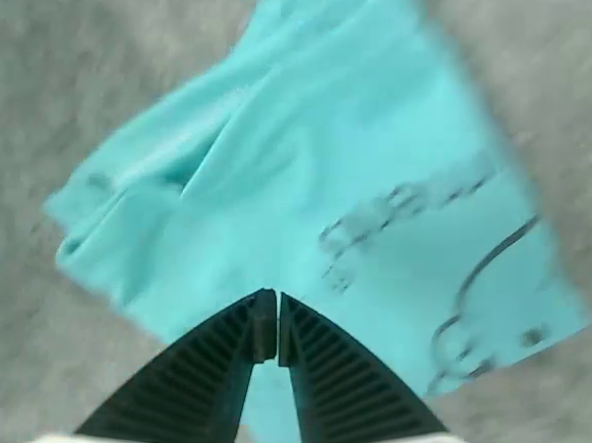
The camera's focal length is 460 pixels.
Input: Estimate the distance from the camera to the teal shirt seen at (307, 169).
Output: 17.4 centimeters.
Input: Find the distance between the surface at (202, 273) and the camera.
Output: 19.2 centimeters.
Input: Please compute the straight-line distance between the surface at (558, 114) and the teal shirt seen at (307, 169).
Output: 9.4 centimeters.
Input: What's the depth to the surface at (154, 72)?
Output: 16.4 centimeters.
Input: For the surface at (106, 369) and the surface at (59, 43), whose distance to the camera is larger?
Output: The surface at (106, 369).
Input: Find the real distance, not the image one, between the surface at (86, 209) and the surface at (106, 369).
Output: 8.1 centimeters.
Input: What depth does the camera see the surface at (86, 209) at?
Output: 18.3 centimeters.
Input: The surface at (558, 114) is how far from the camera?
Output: 16.8 centimeters.
